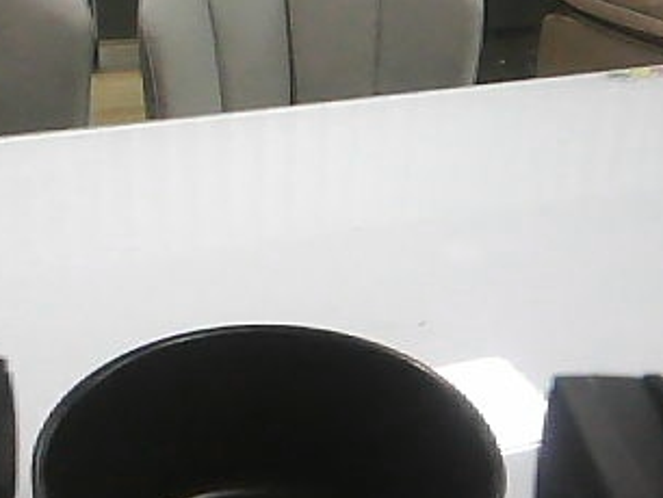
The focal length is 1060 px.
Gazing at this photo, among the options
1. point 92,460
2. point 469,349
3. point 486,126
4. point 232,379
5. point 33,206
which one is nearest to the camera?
point 92,460

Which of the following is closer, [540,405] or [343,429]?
[343,429]

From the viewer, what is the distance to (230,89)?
1344 millimetres

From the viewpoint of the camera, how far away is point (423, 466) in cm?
44.2

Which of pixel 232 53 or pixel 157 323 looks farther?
pixel 232 53

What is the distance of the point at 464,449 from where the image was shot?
412 millimetres

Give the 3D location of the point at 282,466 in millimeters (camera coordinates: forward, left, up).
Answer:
(483, 22, -97)

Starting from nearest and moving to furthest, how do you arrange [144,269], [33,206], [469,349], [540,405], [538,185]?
[540,405], [469,349], [144,269], [33,206], [538,185]

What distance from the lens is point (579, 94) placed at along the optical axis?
3.400 feet

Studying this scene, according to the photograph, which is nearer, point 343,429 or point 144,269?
point 343,429

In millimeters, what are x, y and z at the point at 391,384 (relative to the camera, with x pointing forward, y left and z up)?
(444, -24, -56)

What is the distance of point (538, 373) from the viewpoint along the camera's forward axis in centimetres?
59.7

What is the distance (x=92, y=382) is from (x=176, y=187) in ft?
1.258

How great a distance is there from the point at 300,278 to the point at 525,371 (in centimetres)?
15.8

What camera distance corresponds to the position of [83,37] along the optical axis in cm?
119.3

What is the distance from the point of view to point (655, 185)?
845 mm

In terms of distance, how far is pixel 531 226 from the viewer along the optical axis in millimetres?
766

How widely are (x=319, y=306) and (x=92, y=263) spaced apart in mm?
154

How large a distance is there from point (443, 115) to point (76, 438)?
2.012 ft

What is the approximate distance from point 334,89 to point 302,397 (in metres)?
0.975

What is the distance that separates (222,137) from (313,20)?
0.529 metres

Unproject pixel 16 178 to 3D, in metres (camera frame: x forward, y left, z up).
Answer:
(0.791, 0.238, 0.053)

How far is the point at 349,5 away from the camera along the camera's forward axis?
4.480ft
